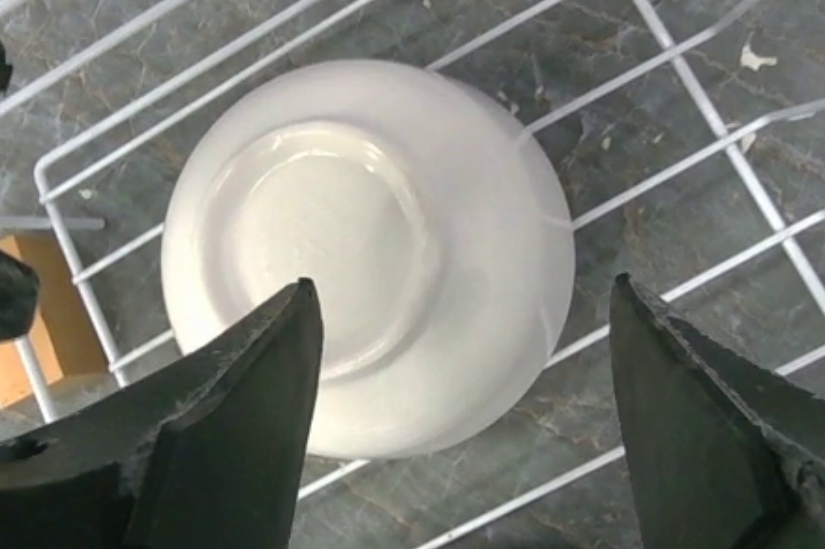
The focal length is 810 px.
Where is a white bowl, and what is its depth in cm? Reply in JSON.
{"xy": [368, 184], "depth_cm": 17.9}
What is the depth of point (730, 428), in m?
0.081
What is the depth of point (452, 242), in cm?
18.3
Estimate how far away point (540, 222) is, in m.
0.200
